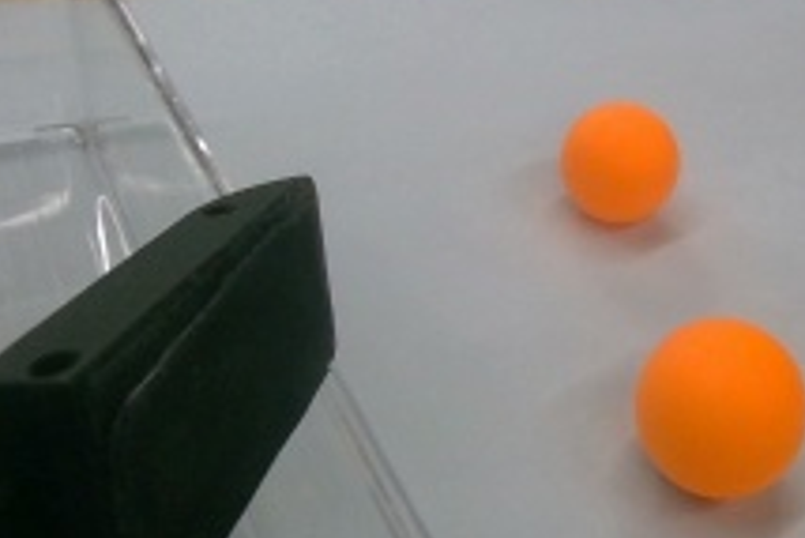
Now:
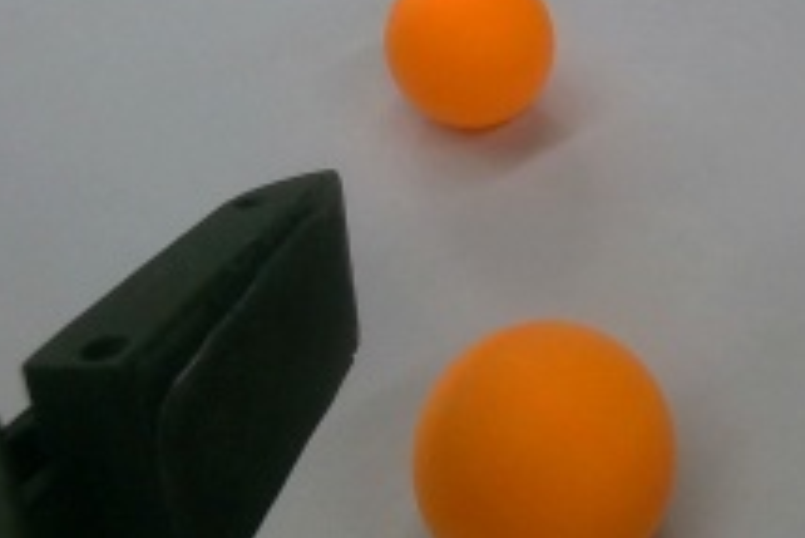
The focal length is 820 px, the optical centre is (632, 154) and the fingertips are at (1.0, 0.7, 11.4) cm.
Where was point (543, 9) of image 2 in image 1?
[674, 142]
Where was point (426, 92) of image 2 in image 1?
[590, 194]
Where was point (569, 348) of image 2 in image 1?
[742, 333]
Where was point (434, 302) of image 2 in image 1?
[600, 337]
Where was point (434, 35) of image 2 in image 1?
[601, 153]
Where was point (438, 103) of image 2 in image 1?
[597, 203]
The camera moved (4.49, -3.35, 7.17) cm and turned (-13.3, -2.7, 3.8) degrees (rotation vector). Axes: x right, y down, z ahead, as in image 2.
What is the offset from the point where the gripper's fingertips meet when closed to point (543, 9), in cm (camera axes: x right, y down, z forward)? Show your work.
Same point in image 1: (674, 142)
Lens distortion: small
With the camera's turn undone = (674, 142) rotated by (13.3, 2.7, -3.8) degrees = (708, -57)
Disparity in x = 708 − 543 = 165 px
Pixels from centre = 708 − 632 = 76 px
Depth = (focal length × move right − pixels from centre × move ahead) / disparity = (820 × 4.49 − 76 × 7.17) / 165 = (3681.8 − 544.92) / 165 = 3136.88 / 165 = 19.0 cm
Right of the camera = (x − centre x) × depth / focal length = (543 − 632) × 19.0 / 820 = -2.1 cm
Down from the camera = (y − centre y) × depth / focal length = (9 − 154) × 19.0 / 820 = -3.4 cm
From the fingertips = (right, down, depth) − fingertips = (-2.1, -3.4, 19.0) − (1.0, 0.7, 11.4) = (-3.1, -4.1, 7.6) cm
Between the fingers? no
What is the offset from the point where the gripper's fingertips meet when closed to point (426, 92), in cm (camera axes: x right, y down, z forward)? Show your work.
Same point in image 1: (590, 194)
Lens distortion: small
With the camera's turn undone = (590, 194) rotated by (13.3, 2.7, -3.8) degrees = (625, 4)
Disparity in x = 625 − 426 = 199 px
Pixels from centre = 625 − 632 = -7 px
Depth = (focal length × move right − pixels from centre × move ahead) / disparity = (820 × 4.49 − (-7) × 7.17) / 199 = (3681.8 − (-50.19)) / 199 = 3731.99 / 199 = 18.8 cm
Right of the camera = (x − centre x) × depth / focal length = (426 − 632) × 18.8 / 820 = -4.7 cm
Down from the camera = (y − centre y) × depth / focal length = (92 − 154) × 18.8 / 820 = -1.4 cm
From the fingertips = (right, down, depth) − fingertips = (-4.7, -1.4, 18.8) − (1.0, 0.7, 11.4) = (-5.7, -2.1, 7.4) cm
Between the fingers? no
